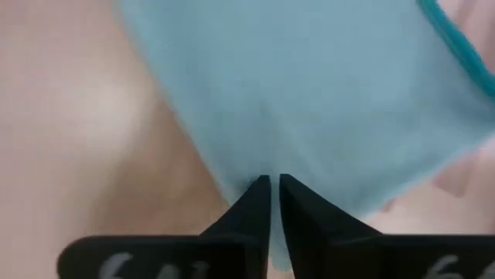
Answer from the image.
fingertip distance (the teal cloth at (310, 92))	4.7 cm
